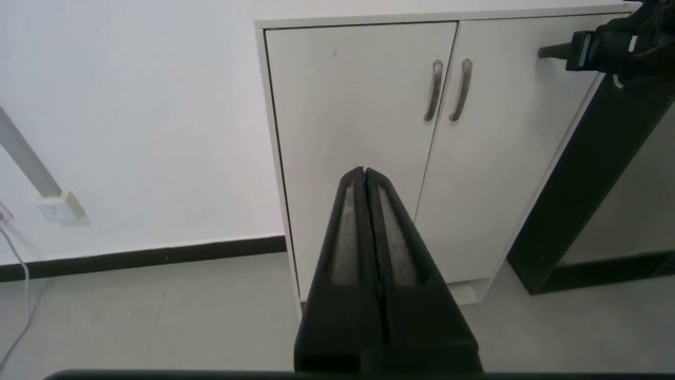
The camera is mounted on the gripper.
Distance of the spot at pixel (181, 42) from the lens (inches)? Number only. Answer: 29.1
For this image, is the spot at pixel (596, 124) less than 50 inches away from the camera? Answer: yes
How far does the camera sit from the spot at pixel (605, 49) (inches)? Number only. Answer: 17.7
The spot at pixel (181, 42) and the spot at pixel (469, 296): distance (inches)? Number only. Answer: 41.7
